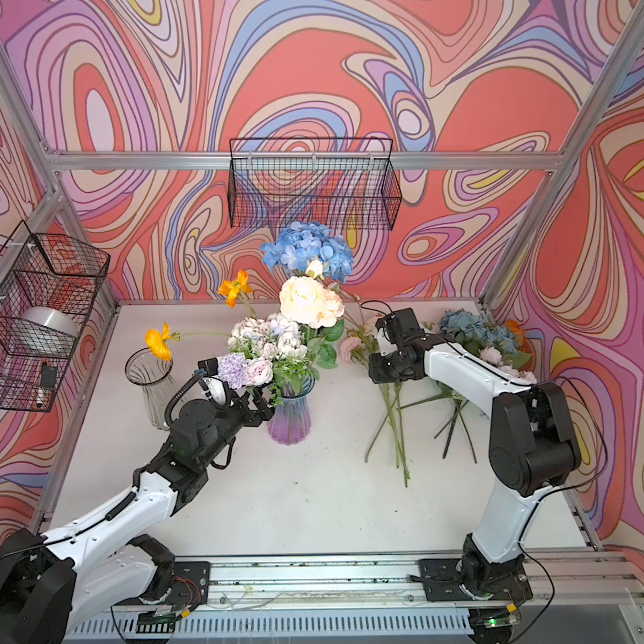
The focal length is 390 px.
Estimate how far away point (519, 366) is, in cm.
108.4
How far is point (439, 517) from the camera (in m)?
0.829
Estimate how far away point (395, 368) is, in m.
0.821
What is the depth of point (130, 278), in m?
1.207
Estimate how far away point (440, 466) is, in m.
0.907
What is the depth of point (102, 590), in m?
0.525
